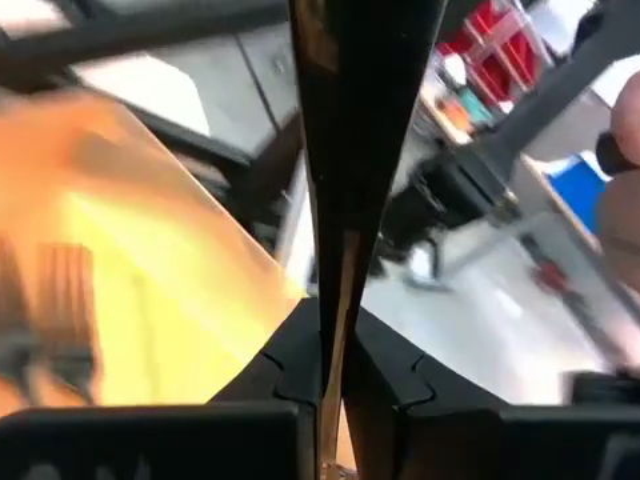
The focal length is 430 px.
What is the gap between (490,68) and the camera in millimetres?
4317

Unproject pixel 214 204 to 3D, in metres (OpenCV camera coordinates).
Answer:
(-0.060, -0.020, 0.239)

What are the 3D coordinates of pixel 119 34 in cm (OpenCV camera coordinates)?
(-10.1, -10.3, 20.9)

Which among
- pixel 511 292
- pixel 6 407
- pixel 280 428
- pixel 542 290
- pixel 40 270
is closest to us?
pixel 280 428

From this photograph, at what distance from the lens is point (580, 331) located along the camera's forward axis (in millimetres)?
4324

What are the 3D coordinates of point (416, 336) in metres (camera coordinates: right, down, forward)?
(0.514, 0.520, 2.354)

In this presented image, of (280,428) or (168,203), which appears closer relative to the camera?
(280,428)

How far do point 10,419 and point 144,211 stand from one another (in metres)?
0.230

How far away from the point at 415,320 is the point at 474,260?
48.75 inches

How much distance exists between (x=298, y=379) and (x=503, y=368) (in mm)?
3071

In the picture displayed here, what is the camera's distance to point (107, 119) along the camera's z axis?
0.723 ft

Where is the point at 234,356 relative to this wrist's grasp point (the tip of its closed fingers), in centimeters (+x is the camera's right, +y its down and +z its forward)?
(-5.5, 5.1, 15.0)

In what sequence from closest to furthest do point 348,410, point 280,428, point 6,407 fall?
point 280,428 < point 348,410 < point 6,407

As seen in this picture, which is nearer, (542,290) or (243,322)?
(243,322)

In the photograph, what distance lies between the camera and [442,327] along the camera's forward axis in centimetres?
259.8

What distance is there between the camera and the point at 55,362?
0.605 ft

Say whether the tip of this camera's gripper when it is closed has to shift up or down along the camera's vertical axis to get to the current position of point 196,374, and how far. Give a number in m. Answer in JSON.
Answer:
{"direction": "down", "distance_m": 0.055}

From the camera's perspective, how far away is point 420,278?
284.6 cm

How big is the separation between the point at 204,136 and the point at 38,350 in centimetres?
23.1

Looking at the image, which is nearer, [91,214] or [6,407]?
[6,407]

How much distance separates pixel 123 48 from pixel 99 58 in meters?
0.013

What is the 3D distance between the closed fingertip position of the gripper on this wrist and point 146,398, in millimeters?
146

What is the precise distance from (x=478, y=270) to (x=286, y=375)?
3.817 meters

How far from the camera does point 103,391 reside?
0.641 ft

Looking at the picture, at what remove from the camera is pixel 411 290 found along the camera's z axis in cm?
267.0

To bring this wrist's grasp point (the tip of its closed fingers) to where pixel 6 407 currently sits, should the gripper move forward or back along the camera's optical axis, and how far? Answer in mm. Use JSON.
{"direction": "forward", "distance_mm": 55}

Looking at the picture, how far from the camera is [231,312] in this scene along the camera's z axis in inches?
10.15
